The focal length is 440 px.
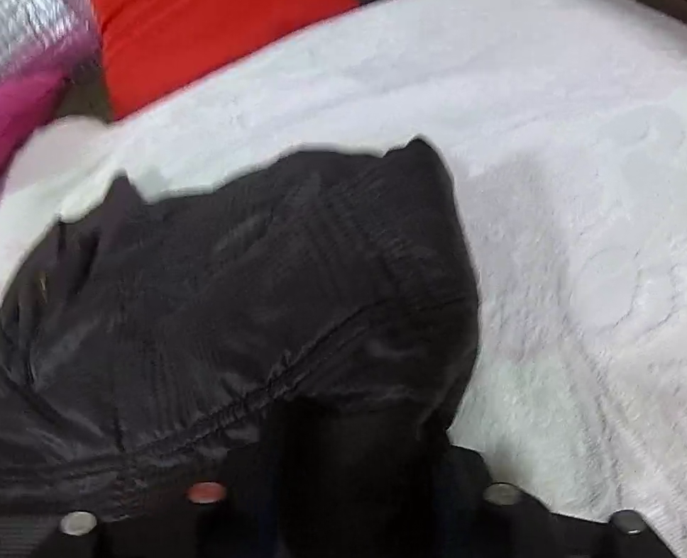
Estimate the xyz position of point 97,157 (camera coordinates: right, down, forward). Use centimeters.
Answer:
(-28.3, -14.2, 43.3)

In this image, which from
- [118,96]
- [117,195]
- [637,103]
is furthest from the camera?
[118,96]

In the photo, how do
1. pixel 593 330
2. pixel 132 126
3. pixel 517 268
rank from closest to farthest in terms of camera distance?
pixel 593 330 < pixel 517 268 < pixel 132 126

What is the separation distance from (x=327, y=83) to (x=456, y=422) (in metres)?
0.269

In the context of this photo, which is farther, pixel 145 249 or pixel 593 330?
pixel 145 249

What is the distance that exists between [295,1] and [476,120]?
415 millimetres

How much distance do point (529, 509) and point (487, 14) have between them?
0.393 m

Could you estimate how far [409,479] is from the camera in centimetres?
10.0

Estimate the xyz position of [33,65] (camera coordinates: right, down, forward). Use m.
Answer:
(-0.623, -0.435, 0.635)

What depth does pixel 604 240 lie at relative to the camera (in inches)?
5.84

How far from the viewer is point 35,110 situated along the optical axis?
50.5 cm

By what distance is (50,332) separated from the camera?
226 mm

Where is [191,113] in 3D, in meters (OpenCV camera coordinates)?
(-0.147, -0.160, 0.382)

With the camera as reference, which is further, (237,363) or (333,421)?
(237,363)

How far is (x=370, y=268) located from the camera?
13.2cm

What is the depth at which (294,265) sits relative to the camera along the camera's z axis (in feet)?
0.493

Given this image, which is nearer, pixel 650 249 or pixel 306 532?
pixel 306 532

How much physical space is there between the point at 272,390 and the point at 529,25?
335 mm

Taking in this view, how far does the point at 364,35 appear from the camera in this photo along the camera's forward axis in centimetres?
36.8

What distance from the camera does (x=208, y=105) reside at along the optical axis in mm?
379

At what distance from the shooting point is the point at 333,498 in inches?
3.96

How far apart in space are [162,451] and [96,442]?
41mm
